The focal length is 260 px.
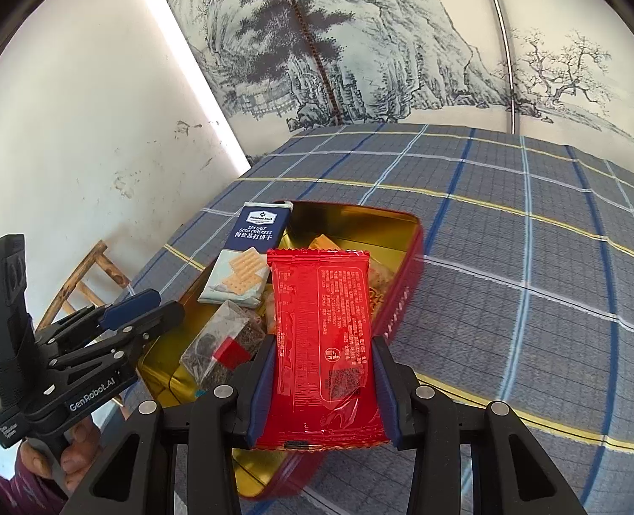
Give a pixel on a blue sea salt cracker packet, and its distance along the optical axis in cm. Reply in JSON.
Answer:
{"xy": [246, 258], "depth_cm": 22.9}

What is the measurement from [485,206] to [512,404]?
8.62 inches

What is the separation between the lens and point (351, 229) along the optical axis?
0.860 feet

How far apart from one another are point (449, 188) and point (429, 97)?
0.406m

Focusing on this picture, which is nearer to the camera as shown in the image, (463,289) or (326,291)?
(326,291)

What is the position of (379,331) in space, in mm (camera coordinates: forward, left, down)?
(152, -38, 45)

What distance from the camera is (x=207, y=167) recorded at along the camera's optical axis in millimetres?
994

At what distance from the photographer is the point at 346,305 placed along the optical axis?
0.126 metres

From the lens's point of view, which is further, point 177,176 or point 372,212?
point 177,176

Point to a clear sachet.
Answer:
(224, 347)

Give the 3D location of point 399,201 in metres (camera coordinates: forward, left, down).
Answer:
(0.306, -0.100, -0.070)

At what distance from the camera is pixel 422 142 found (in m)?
0.415

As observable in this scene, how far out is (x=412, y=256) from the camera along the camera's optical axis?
18.1 cm

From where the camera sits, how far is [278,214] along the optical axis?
10.11 inches

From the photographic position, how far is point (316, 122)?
753 millimetres

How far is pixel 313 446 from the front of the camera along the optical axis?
8.3 centimetres

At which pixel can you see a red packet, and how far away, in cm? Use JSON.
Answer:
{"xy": [322, 326], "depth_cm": 11.8}

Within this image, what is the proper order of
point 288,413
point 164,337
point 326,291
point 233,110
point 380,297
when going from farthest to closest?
point 233,110 > point 164,337 > point 380,297 > point 326,291 > point 288,413

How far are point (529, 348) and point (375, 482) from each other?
145 millimetres

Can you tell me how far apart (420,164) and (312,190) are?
0.171m
